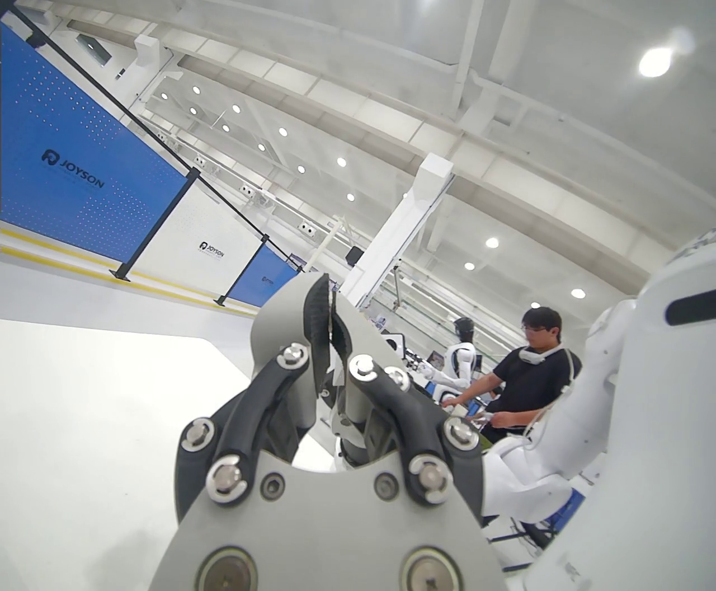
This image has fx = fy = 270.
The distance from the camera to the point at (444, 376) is 7.5 ft.
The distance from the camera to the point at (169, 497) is 1.0 ft.
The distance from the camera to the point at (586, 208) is 15.1 ft.
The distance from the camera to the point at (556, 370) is 4.7 ft.
